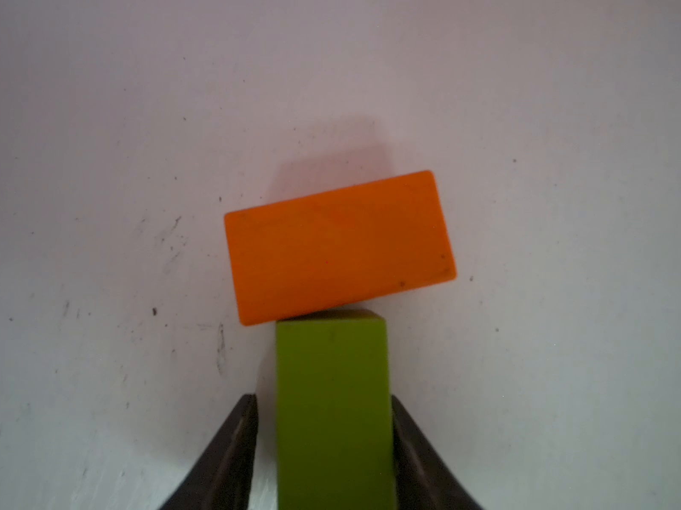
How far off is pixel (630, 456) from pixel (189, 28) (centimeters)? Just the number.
21.7
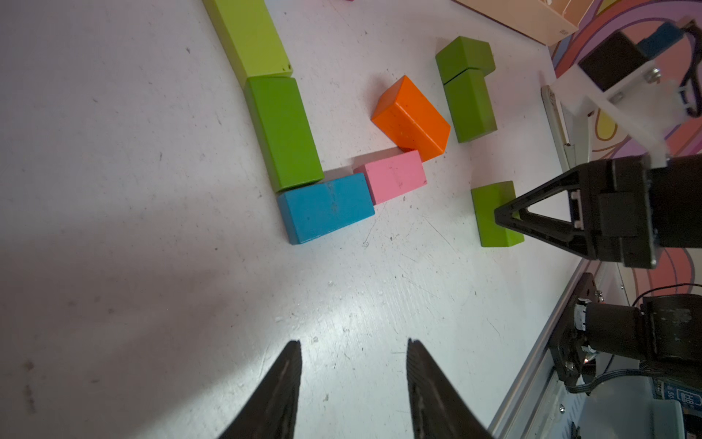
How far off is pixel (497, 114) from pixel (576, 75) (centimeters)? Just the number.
13.6
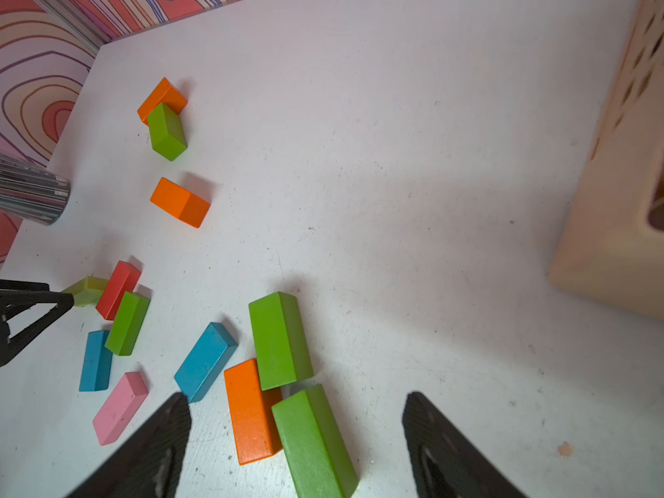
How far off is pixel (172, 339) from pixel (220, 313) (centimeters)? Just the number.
6.4
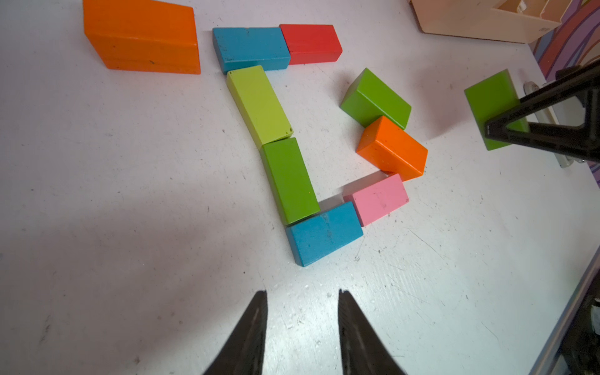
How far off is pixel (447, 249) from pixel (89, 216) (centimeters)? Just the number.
30.6
